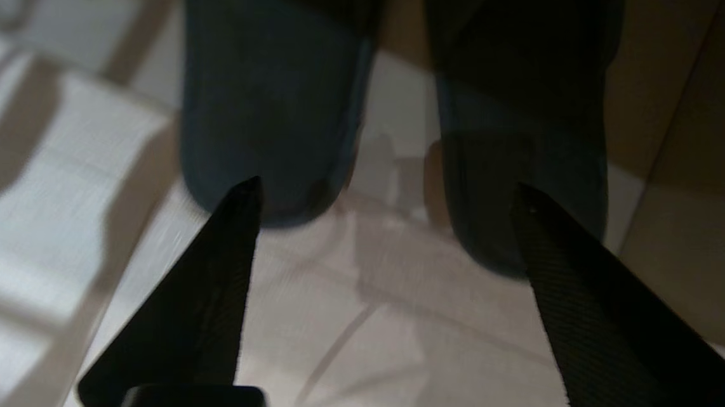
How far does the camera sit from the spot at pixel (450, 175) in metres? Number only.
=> 0.198
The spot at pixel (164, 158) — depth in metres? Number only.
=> 0.259
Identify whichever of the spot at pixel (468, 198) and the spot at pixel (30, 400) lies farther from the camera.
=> spot at pixel (30, 400)
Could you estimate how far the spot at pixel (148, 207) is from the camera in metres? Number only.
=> 0.258
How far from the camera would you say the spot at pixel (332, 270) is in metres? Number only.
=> 0.272
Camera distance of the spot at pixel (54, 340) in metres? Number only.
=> 0.253
